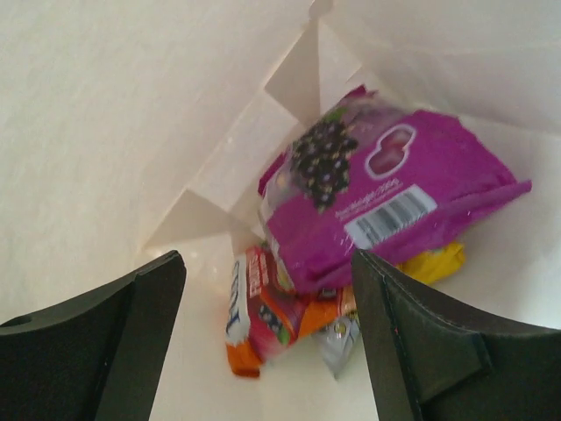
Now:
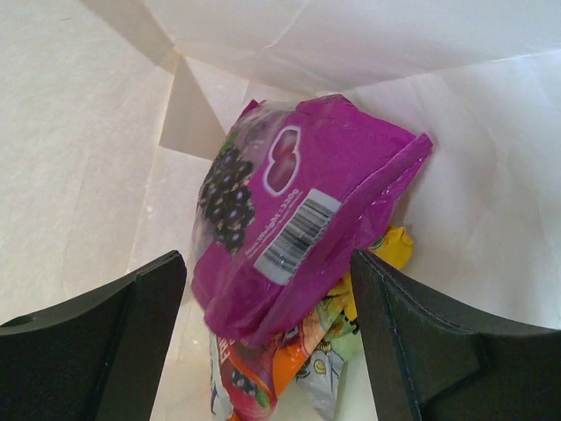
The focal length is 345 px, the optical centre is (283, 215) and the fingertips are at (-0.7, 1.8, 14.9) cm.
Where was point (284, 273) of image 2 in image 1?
[366, 241]
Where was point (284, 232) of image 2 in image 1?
[380, 210]
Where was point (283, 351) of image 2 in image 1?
[318, 304]
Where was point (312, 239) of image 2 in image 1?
[401, 225]
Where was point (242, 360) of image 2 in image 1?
[273, 299]
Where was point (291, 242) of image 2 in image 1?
[384, 220]
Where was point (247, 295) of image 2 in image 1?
[327, 247]
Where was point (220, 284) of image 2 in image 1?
[302, 230]
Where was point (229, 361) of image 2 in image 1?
[259, 296]
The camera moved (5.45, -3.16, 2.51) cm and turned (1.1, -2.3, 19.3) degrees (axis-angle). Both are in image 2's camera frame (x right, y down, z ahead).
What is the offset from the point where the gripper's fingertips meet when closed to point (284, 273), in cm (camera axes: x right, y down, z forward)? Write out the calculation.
Match in image 1: (366, 241)
Lens distortion: small
Without the rotation = (366, 241) rotated by (-1.1, 2.3, -19.3) degrees = (386, 216)
Shift in x = 386 - 284 = 102 px
Pixels from centre = 386 - 283 = 103 px
Depth = (focal length * move right - pixels from centre * move ahead) / shift = (345 * 5.45 - 103 * 2.51) / 102 = (1880.25 - 258.53) / 102 = 1621.72 / 102 = 15.9 cm
Right of the camera = (x - centre x) * depth / focal length = (284 - 283) * 15.9 / 345 = 0.0 cm
Down from the camera = (y - centre y) * depth / focal length = (273 - 215) * 15.9 / 345 = 2.7 cm
From the fingertips = (right, down, depth) - fingertips = (0.0, 2.7, 15.9) - (-0.7, 1.8, 14.9) = (0.7, 0.9, 1.0) cm
Between the fingers? maybe
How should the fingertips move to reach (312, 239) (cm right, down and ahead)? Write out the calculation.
Match in image 1: (401, 225)
Lens distortion: small
Without the rotation = (401, 225) rotated by (-1.1, 2.3, -19.3) degrees = (414, 189)
Shift in x = 414 - 312 = 102 px
Pixels from centre = 414 - 283 = 131 px
Depth = (focal length * move right - pixels from centre * move ahead) / shift = (345 * 5.45 - 131 * 2.51) / 102 = (1880.25 - 328.81) / 102 = 1551.44 / 102 = 15.2 cm
Right of the camera = (x - centre x) * depth / focal length = (312 - 283) * 15.2 / 345 = 1.3 cm
Down from the camera = (y - centre y) * depth / focal length = (239 - 215) * 15.2 / 345 = 1.1 cm
From the fingertips = (right, down, depth) - fingertips = (1.3, 1.1, 15.2) - (-0.7, 1.8, 14.9) = (2.0, -0.7, 0.3) cm
Between the fingers? maybe
